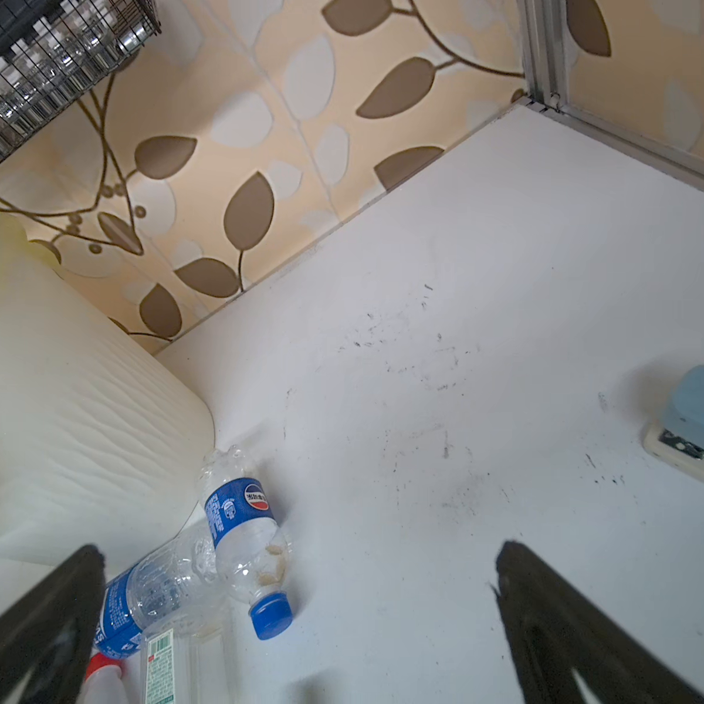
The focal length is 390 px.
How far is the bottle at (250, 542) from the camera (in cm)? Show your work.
True span ≈ 5.7 cm
Endpoints: (216, 556), (280, 530)
Span in pixels = √((280 - 216)² + (556 - 530)²) = 69 px
Distance from the camera = focal length · true span / span in pixels = 390 · 5.7 / 69 = 32.2 cm
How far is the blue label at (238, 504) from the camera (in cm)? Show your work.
True span ≈ 5.4 cm
Endpoints: (208, 521), (264, 492)
Span in pixels = √((264 - 208)² + (521 - 492)²) = 63 px
Distance from the camera = focal length · true span / span in pixels = 390 · 5.4 / 63 = 33.4 cm
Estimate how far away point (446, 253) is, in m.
0.45
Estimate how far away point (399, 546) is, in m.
0.31
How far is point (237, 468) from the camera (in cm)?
38.1
